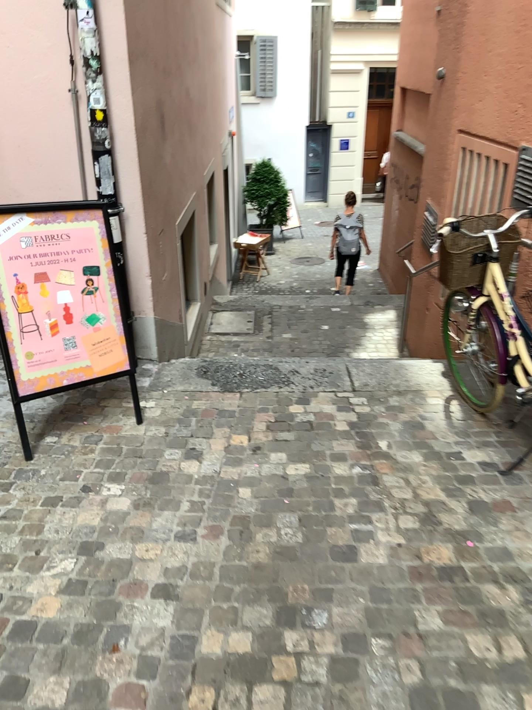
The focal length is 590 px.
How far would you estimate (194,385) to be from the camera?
363 centimetres

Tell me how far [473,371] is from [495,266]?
0.87 m

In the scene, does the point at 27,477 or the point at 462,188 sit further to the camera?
the point at 462,188

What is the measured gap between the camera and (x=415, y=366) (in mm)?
3877

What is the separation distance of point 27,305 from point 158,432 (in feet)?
2.92

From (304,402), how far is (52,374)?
4.55 ft

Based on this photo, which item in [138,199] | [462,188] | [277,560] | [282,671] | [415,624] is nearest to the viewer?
[282,671]

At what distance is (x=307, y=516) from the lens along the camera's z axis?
94.3 inches

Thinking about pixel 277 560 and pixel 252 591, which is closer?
pixel 252 591

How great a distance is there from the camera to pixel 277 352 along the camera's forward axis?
14.9 ft

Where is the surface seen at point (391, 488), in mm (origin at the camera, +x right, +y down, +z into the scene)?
(544, 609, 2564)

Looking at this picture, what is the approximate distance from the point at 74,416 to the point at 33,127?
5.23 feet

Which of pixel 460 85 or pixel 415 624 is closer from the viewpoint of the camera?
pixel 415 624

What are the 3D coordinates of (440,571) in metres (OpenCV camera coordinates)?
(0.62, 0.78, 2.08)

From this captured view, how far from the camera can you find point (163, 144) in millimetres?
4012

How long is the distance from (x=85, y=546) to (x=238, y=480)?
0.72 meters

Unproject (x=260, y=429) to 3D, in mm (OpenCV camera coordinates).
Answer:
(-23, 431, 3096)

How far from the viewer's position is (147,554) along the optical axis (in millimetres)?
2168

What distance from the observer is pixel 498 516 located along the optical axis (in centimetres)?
237

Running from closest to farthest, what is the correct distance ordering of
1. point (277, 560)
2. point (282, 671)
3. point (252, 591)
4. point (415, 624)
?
point (282, 671) < point (415, 624) < point (252, 591) < point (277, 560)

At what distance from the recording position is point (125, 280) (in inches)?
129

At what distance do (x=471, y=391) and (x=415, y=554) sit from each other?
1.56 metres

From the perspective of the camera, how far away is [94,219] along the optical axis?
116 inches
